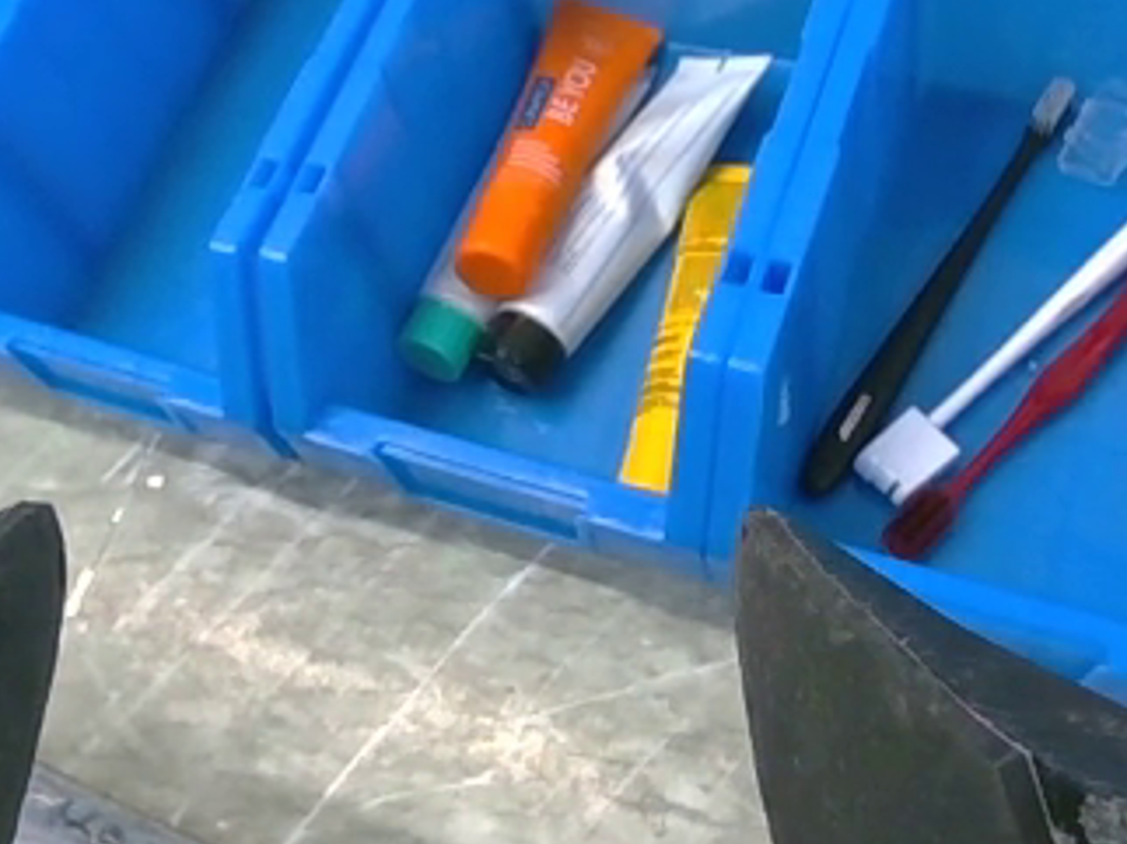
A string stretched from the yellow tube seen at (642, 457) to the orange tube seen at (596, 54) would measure 17.5 centimeters.
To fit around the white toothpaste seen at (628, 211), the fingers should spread 3.6 centimeters.
